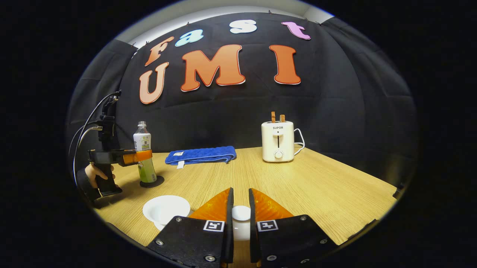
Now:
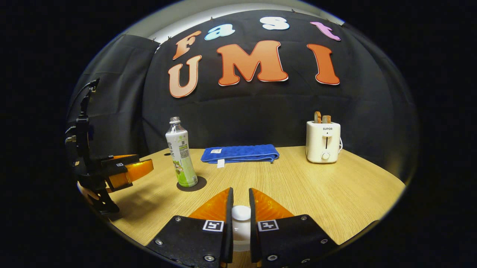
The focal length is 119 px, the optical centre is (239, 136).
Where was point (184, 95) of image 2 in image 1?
[151, 101]
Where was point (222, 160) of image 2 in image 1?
[182, 161]
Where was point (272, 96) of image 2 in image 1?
[229, 99]
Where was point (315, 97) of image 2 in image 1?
[273, 97]
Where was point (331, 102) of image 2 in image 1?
[291, 102]
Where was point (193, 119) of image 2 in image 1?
[158, 124]
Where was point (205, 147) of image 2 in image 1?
[169, 150]
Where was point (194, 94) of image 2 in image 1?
[160, 100]
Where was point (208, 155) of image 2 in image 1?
[171, 157]
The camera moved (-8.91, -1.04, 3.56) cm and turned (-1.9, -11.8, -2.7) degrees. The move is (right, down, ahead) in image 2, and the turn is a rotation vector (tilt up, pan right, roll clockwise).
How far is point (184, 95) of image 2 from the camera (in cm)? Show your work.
Same point in image 1: (151, 101)
Lens distortion: too large to triangulate
Depth by eye: about 73.2 cm
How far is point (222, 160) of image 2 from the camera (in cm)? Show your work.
Same point in image 1: (182, 161)
Lens distortion: too large to triangulate
Depth by eye: about 51.9 cm
